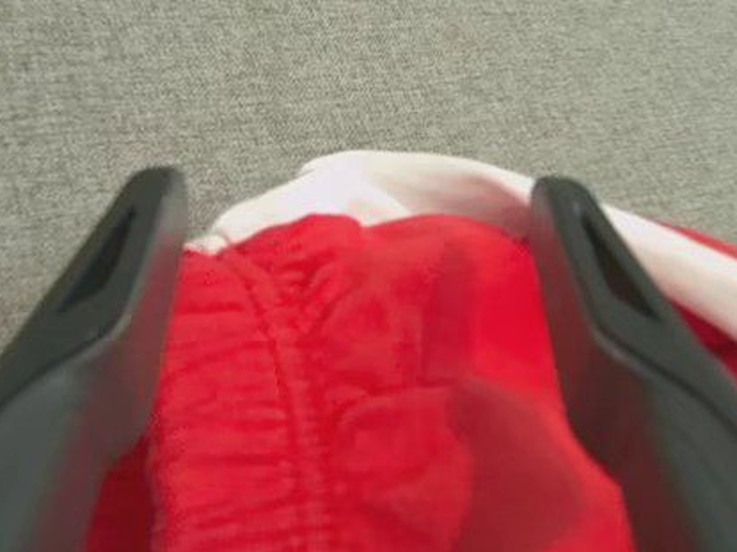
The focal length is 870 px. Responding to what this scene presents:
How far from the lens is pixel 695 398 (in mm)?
81

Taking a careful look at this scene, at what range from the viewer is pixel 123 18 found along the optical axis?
0.16 meters

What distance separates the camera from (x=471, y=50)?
7.83 inches

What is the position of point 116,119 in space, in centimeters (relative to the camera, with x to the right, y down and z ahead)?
(-4.6, -2.8, 15.4)

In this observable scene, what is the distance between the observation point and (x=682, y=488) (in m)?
0.08

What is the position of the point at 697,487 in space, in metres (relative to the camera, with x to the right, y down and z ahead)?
(0.027, 0.017, 0.075)

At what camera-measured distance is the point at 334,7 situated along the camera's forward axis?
0.607 feet

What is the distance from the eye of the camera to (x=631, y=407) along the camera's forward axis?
0.275 feet

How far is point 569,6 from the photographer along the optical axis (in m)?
0.22

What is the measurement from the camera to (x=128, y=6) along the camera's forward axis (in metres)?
0.16

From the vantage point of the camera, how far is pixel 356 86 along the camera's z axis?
180mm

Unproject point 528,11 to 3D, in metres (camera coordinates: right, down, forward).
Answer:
(0.040, -0.066, 0.212)
